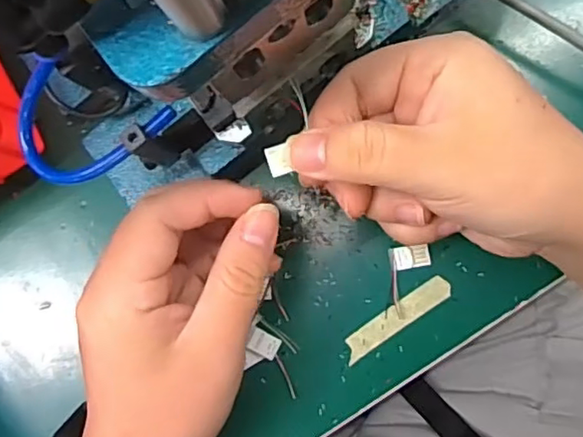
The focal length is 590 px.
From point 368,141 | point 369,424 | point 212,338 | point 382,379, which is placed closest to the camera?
point 368,141

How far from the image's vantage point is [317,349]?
0.310 m

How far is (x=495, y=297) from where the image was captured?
30.1cm

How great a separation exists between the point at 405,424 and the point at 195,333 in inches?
13.45

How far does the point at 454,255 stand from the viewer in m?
0.303

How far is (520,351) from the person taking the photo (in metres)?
0.484

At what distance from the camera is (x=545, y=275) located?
0.297 meters

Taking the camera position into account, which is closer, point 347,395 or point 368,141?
point 368,141

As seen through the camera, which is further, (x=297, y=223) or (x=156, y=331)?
(x=297, y=223)

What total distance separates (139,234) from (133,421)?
7.4 centimetres

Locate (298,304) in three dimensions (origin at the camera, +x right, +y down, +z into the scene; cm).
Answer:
(0.4, 4.6, 31.2)

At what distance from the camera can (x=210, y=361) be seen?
9.18 inches

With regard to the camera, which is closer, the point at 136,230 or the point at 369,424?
the point at 136,230

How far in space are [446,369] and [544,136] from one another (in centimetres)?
36.1

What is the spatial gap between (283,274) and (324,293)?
2.4cm

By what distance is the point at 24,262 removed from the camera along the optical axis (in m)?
0.338

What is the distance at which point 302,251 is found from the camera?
0.314 m

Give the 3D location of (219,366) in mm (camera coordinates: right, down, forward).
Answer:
(-29, 59, 235)

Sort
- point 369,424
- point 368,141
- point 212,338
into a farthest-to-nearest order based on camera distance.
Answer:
1. point 369,424
2. point 212,338
3. point 368,141

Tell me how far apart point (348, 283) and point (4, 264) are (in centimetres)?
19.6

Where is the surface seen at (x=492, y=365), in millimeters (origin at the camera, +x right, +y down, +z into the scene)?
(171, 125, 503)

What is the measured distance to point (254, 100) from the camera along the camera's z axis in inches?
9.51
